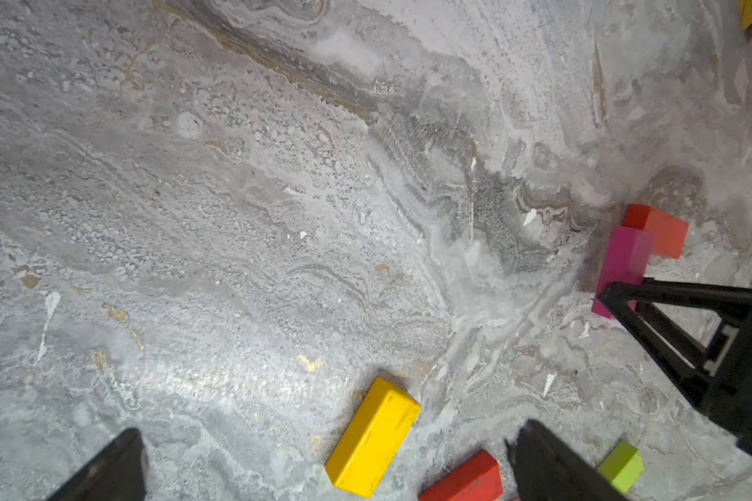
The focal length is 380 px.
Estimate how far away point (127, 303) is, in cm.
16.4
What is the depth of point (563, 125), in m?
0.248
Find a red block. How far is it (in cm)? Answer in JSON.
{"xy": [472, 488], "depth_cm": 26.0}
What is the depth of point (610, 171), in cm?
27.6
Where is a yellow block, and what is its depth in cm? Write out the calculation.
Position in the image: (381, 424)
Opposite edges: (348, 426), (396, 453)
Size in the image = sqrt((396 - 348)^2 + (453 - 426)^2) = 55 px
Actual size: about 3.2 cm
Depth = focal length * actual size / size in the image = 380 * 3.2 / 55 = 22.1 cm
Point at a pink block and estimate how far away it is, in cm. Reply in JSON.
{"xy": [631, 242], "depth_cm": 26.3}
